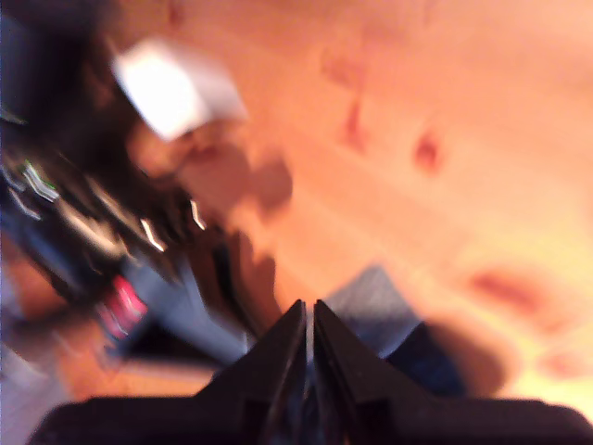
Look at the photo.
Out of the point at (528, 330) and the point at (161, 393), closest to the camera is the point at (528, 330).
By my estimate, the point at (545, 156) is 10.2 inches from the camera.
The camera is separated from the point at (123, 384) by 11.6 inches.
In this photo, of the point at (531, 336) and the point at (308, 18), the one closer to the camera is the point at (531, 336).
Measured in 3D, the distance from the point at (528, 330) to the point at (123, 384) is 10.2 inches.
The image puts the point at (76, 387) at a depth of 12.1 inches.
